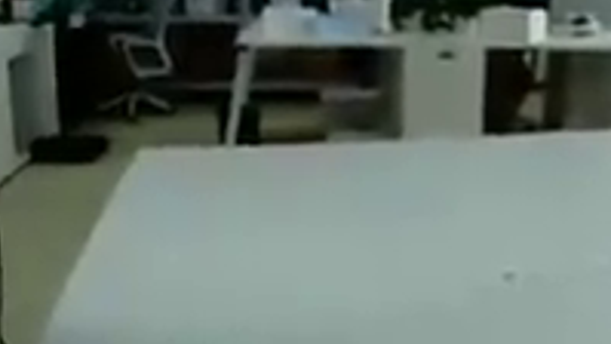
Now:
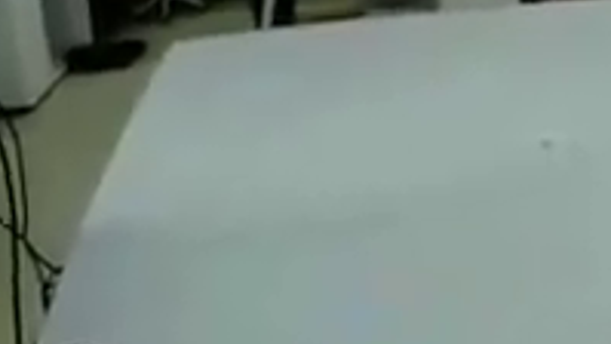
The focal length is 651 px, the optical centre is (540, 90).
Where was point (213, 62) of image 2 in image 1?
[182, 172]
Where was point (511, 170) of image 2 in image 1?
[473, 299]
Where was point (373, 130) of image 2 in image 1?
[338, 254]
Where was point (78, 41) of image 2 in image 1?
[44, 131]
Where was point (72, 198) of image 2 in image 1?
[40, 290]
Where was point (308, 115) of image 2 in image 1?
[275, 234]
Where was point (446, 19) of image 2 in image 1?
[409, 145]
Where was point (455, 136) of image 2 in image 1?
[419, 264]
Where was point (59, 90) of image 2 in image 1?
[23, 177]
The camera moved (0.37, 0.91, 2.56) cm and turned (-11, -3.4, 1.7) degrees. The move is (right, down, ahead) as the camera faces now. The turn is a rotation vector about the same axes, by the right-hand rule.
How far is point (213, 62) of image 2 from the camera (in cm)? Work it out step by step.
Match in image 1: (182, 172)
Lens distortion: too large to triangulate
Estimated depth: about 94.1 cm
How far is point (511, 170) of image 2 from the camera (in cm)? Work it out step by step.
Match in image 1: (473, 299)
Lens distortion: too large to triangulate
Estimated depth: about 63.6 cm
